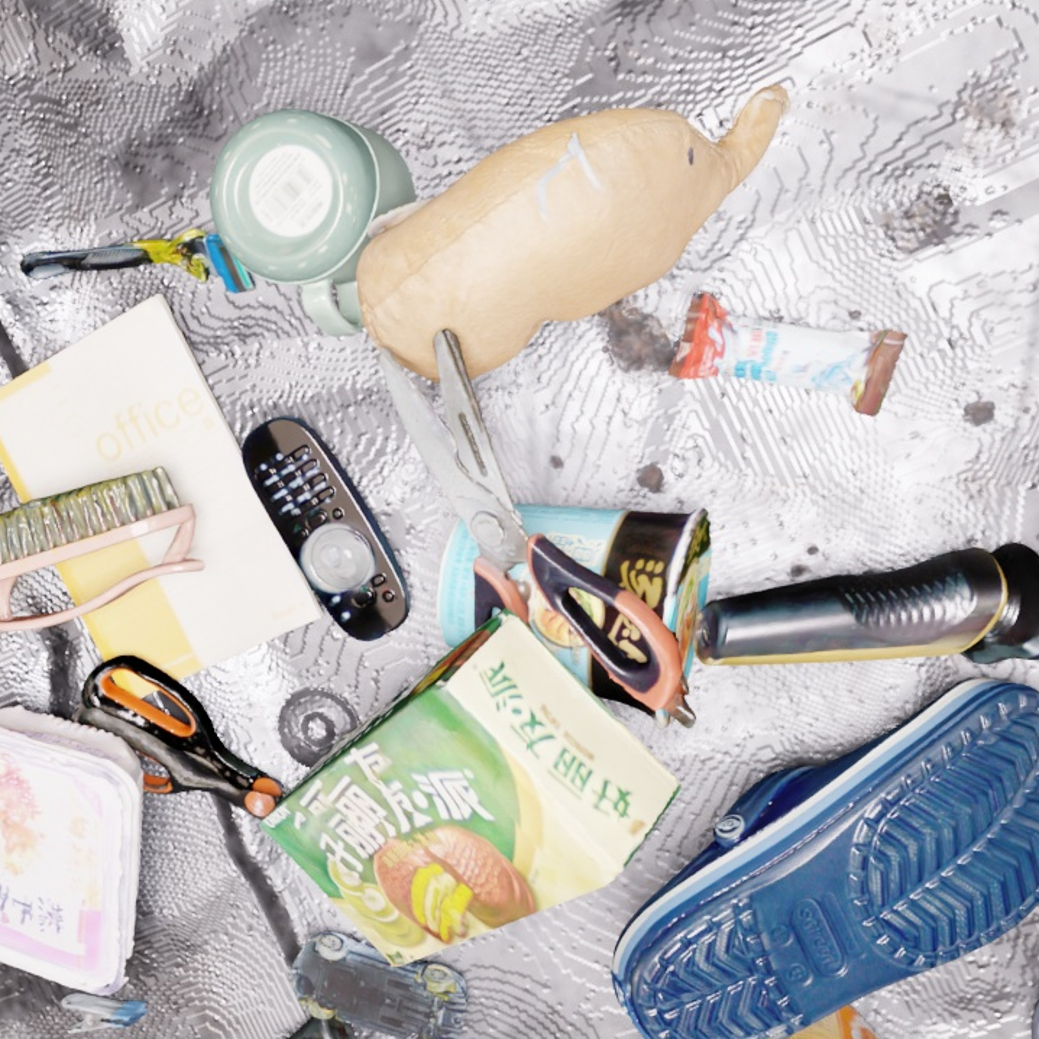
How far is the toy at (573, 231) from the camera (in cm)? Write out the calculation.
Edge pixels: (363, 326), (789, 94)
Actual size across the view ~ 22.5 cm
Size in pixels = sqrt((789 - 363)**2 + (326 - 94)**2) = 485 px
Focal length ~ 1330 px
Distance = focal length * actual size / size in pixels = 1330 * 22.5 / 485 = 61.7 cm
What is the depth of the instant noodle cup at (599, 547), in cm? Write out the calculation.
Edge pixels: (438, 602), (706, 602)
Actual size across the view ~ 13.6 cm
Size in pixels = 706 - 438 = 268 px
Distance = focal length * actual size / size in pixels = 1330 * 13.6 / 268 = 67.5 cm
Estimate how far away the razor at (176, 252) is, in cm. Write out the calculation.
Edge pixels: (19, 264), (254, 282)
Actual size across the view ~ 13.3 cm
Size in pixels = sqrt((254 - 19)**2 + (282 - 264)**2) = 236 px
Distance = focal length * actual size / size in pixels = 1330 * 13.3 / 236 = 75.0 cm
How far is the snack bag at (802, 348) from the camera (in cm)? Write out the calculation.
Edge pixels: (683, 331), (893, 373)
Actual size across the view ~ 10.6 cm
Size in pixels = sqrt((893 - 683)**2 + (373 - 331)**2) = 214 px
Distance = focal length * actual size / size in pixels = 1330 * 10.6 / 214 = 65.9 cm
